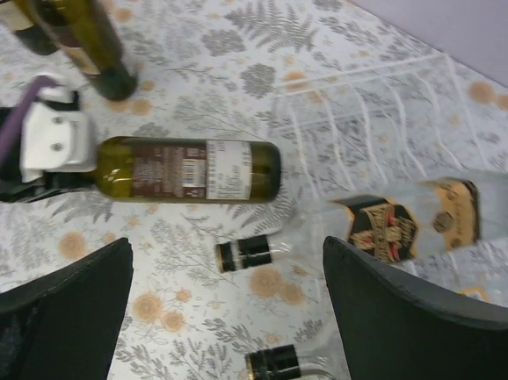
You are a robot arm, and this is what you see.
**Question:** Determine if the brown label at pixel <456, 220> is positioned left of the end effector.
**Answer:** no

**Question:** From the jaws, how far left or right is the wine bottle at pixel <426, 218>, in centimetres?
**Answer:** right by 17.5 centimetres

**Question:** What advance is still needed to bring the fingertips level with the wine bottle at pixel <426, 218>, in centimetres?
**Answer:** 10.2 centimetres

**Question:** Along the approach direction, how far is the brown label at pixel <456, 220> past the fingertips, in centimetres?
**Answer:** 10.1 centimetres

